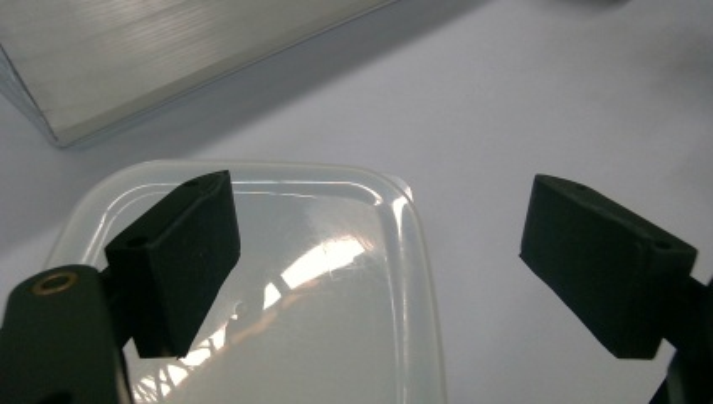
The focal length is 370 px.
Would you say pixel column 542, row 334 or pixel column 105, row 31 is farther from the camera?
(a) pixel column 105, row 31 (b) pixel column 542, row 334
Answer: (a) pixel column 105, row 31
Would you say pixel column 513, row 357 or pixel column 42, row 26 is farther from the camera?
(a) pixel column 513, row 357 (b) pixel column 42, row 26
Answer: (b) pixel column 42, row 26
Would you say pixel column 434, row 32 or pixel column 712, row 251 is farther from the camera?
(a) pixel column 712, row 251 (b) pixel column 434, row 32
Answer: (b) pixel column 434, row 32
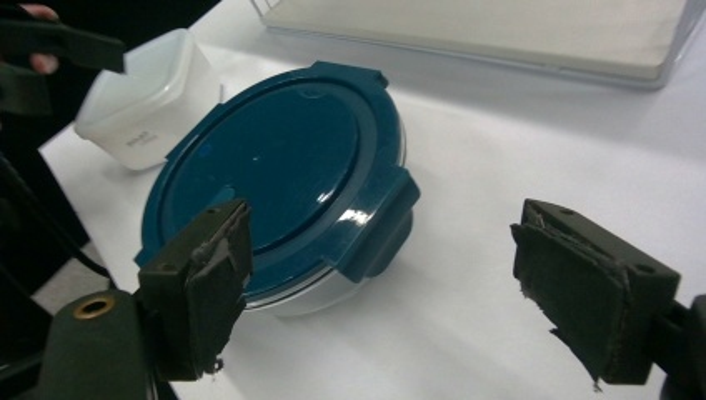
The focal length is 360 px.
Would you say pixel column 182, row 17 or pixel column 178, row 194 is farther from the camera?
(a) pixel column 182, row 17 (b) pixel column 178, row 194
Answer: (a) pixel column 182, row 17
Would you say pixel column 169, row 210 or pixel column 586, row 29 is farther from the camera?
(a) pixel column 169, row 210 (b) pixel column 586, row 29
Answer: (b) pixel column 586, row 29
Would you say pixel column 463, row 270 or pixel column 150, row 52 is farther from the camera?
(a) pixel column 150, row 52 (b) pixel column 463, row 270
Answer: (a) pixel column 150, row 52
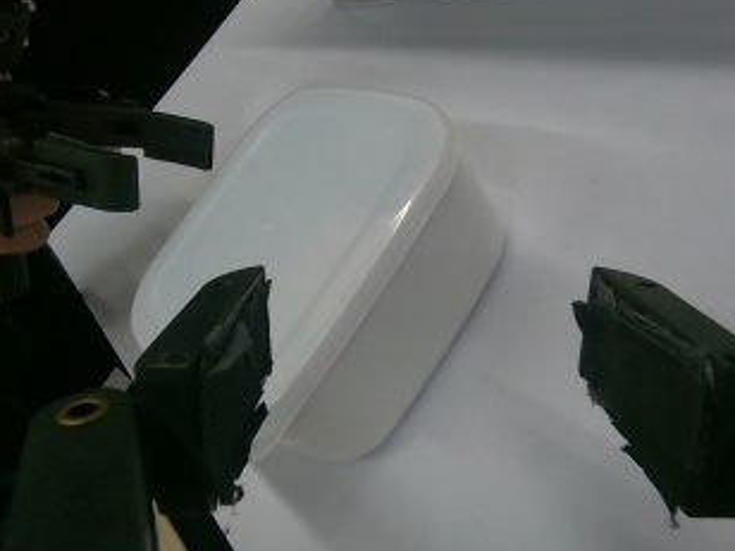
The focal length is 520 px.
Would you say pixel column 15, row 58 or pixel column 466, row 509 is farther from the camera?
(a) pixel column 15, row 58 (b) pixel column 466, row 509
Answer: (a) pixel column 15, row 58
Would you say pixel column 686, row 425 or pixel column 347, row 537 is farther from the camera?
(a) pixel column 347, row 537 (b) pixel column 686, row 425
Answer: (a) pixel column 347, row 537
